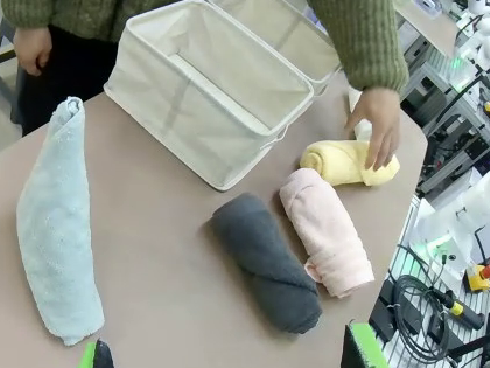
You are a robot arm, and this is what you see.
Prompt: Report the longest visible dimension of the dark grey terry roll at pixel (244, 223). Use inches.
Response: 8.1

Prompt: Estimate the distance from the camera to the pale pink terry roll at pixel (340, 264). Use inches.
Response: 24.1

